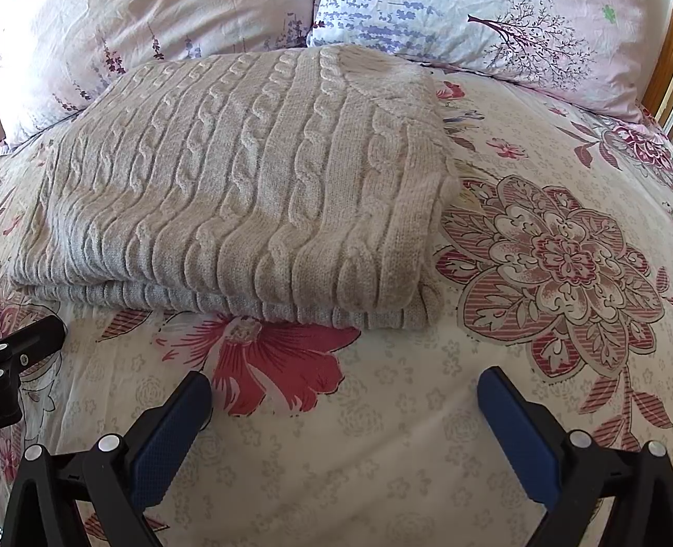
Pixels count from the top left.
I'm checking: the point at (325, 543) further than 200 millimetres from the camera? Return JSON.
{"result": false}

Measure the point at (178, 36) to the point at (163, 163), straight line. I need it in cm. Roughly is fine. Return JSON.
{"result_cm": 24}

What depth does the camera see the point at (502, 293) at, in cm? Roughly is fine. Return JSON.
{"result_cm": 13}

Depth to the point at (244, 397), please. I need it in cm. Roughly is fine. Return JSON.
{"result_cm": 11}

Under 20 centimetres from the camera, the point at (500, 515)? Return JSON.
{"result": true}

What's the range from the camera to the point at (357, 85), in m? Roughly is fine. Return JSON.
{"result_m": 0.15}

